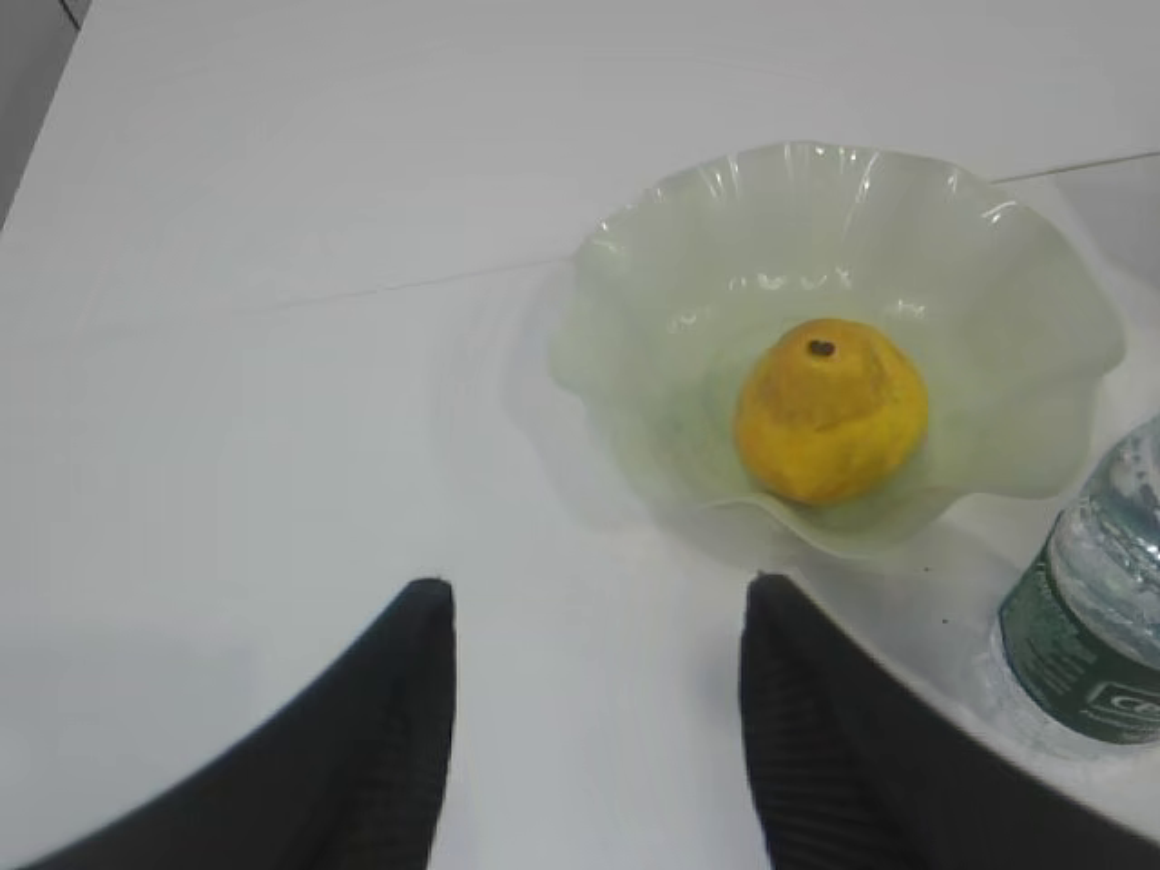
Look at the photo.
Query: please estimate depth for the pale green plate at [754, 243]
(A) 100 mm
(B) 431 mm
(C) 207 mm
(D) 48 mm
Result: B
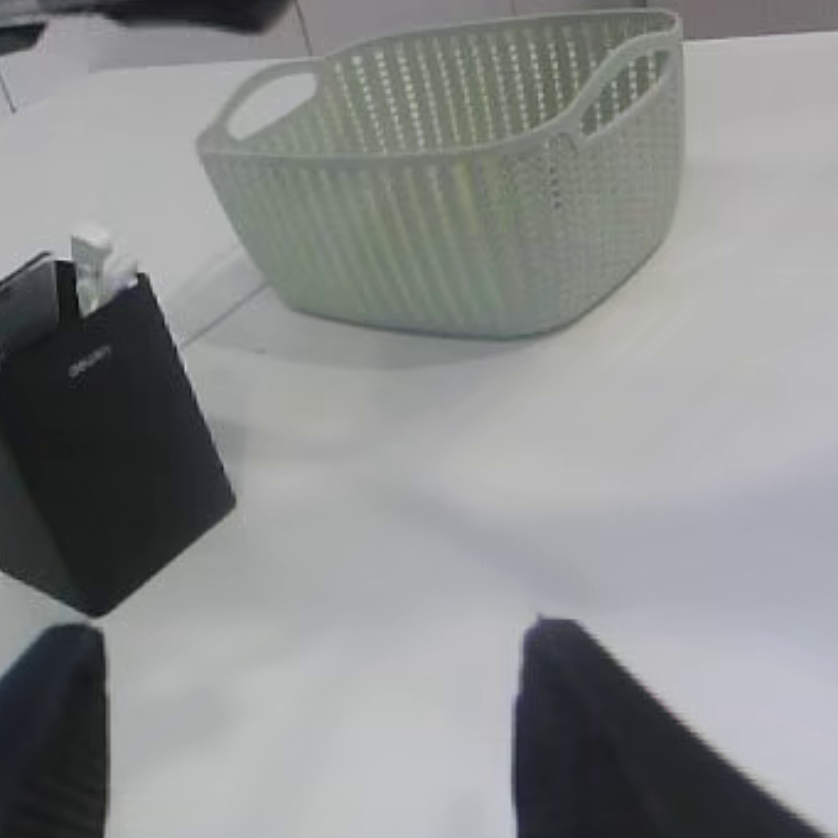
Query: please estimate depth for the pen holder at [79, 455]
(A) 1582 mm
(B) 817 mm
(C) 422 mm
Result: C
